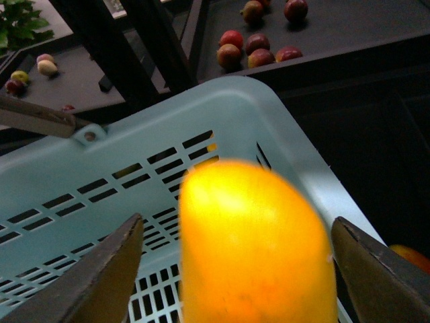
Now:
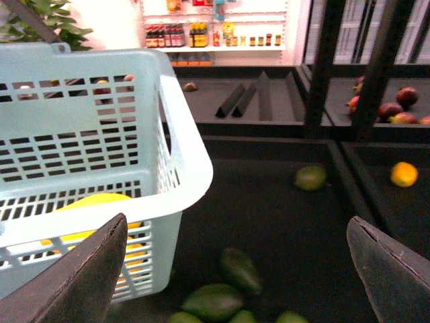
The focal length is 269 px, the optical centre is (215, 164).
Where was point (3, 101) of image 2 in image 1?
[45, 229]
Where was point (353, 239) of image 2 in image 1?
on the gripper
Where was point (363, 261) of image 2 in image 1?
on the gripper
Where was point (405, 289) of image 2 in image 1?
on the gripper
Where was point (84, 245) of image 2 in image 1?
on the gripper
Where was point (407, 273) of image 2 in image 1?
on the gripper
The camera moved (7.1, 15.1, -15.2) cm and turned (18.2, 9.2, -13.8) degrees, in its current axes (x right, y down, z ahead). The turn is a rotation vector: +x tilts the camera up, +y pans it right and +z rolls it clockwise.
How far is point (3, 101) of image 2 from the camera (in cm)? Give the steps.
Same point in image 1: (45, 229)
Lens distortion: small
Corrected for the turn = (45, 229) rotated by (-18.2, -9.2, 13.8) degrees = (-76, 283)
Shift in y = 283 - 101 = 182 px
Pixels from centre = 283 - 164 = 119 px
Depth = (focal length × move down - pixels from centre × move ahead) / shift = (269 × 15.1 - 119 × (-15.2)) / 182 = (4061.9 - (-1808.8)) / 182 = 5870.7 / 182 = 32.3 cm
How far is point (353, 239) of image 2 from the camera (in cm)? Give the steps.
Same point in image 1: it moves with the camera, so can't triangulate
Estimated depth ≈ 9.7 cm
